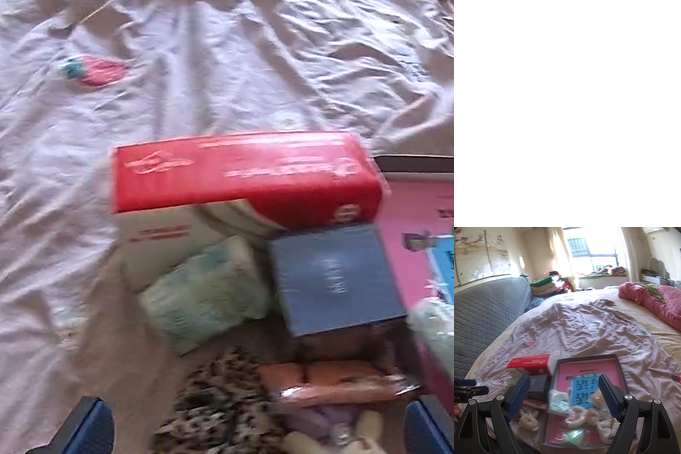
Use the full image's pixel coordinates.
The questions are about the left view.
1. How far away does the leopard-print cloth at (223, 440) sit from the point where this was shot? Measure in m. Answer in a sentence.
Seen from the camera, the leopard-print cloth at (223, 440) lies at a depth of 0.257 meters.
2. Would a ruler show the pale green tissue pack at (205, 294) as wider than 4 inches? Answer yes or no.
no
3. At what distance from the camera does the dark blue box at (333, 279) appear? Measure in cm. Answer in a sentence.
Looking through the camera, the dark blue box at (333, 279) is about 27.2 centimeters away.
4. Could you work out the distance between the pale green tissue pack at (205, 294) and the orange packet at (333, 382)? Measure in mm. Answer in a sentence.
The segment joining the pale green tissue pack at (205, 294) and the orange packet at (333, 382) has a length of 94 millimeters.
